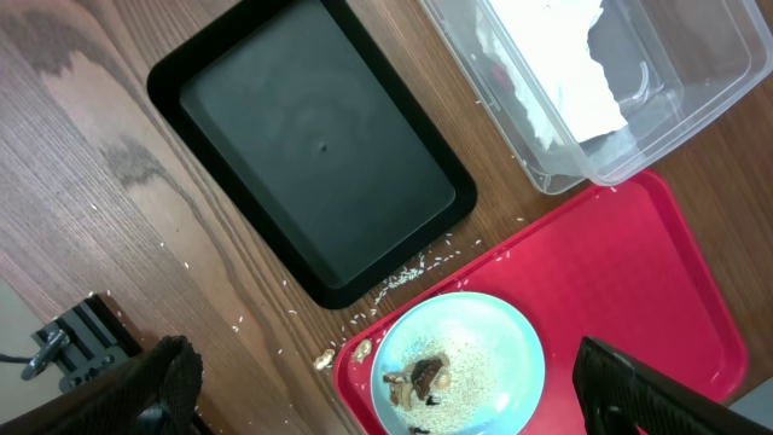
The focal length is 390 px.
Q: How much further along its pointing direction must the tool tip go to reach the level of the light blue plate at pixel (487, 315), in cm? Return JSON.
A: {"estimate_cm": 26.1}
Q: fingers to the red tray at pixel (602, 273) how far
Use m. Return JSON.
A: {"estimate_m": 0.415}
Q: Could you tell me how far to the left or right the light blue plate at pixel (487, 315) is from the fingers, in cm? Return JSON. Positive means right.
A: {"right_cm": 10.8}
